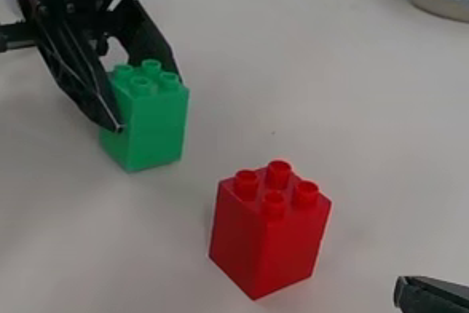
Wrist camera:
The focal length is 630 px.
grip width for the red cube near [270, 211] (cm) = 4.1
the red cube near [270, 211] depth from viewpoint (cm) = 22.5
